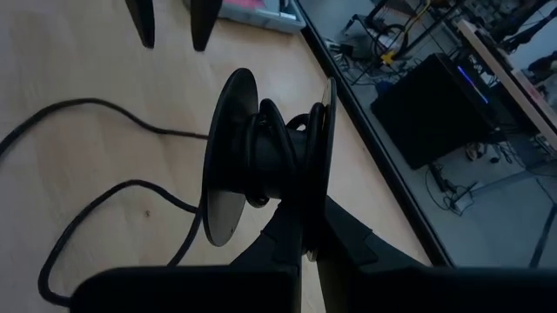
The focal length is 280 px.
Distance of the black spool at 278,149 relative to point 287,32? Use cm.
40.6 cm
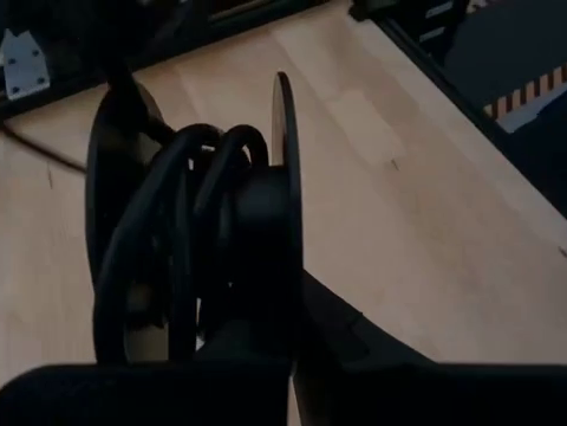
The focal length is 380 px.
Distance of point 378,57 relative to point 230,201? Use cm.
41.7 cm
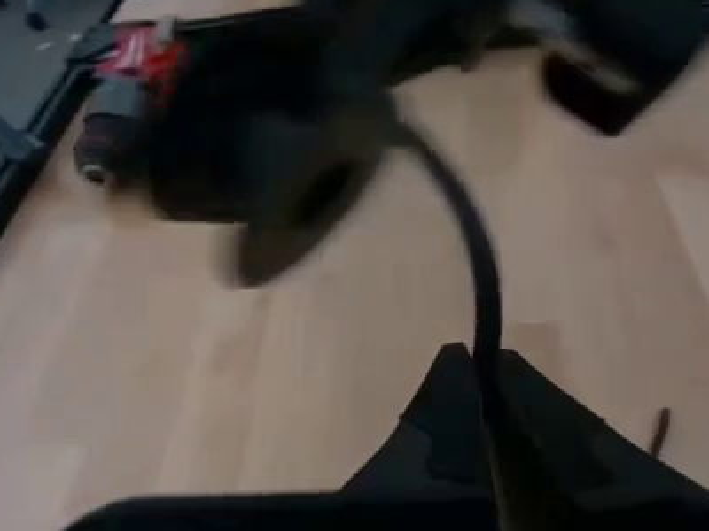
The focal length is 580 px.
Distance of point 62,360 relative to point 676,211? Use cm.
39.5 cm
